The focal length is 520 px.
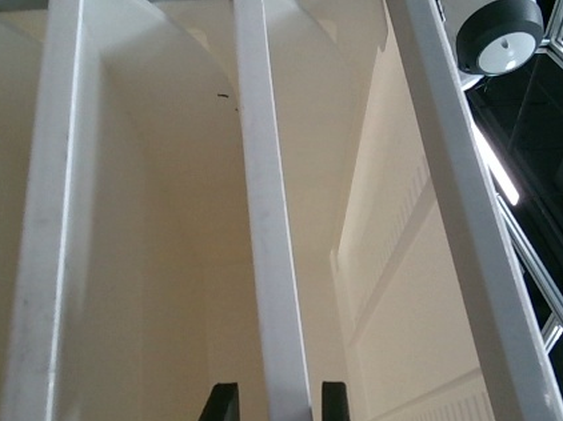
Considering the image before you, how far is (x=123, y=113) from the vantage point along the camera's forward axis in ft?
0.779

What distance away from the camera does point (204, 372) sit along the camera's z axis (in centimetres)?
38.1

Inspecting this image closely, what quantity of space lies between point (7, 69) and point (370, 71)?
168mm

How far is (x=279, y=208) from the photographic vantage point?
168 millimetres

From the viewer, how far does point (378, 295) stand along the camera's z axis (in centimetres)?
29.8

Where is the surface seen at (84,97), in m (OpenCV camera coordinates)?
(-0.071, -0.041, 0.193)

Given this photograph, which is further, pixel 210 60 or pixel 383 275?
pixel 383 275

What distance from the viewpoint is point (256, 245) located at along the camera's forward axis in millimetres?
162

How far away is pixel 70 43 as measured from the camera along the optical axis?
0.193 meters

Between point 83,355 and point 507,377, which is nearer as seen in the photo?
point 507,377

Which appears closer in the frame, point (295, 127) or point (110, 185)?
point (110, 185)

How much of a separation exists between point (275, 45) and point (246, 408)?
261 mm

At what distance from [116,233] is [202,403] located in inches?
7.07

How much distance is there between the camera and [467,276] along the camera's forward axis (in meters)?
0.158

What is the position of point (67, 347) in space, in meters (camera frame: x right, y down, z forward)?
(-0.063, 0.040, 0.156)

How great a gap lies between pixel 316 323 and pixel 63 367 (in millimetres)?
279

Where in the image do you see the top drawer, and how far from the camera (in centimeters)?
(276, 291), 15.6 centimeters

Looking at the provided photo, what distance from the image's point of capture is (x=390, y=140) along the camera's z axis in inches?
9.87
